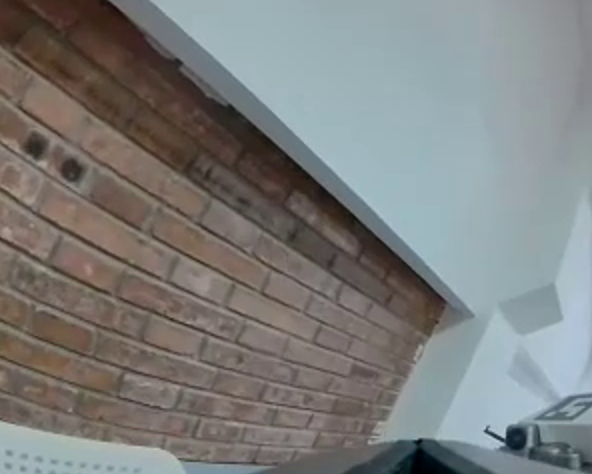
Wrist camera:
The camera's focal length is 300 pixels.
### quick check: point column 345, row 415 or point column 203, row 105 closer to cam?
Point column 203, row 105.

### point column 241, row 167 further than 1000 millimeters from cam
No.

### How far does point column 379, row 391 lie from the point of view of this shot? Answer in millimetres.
Roughly 866 millimeters.

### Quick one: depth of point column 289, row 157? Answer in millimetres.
Roughly 636 millimeters.

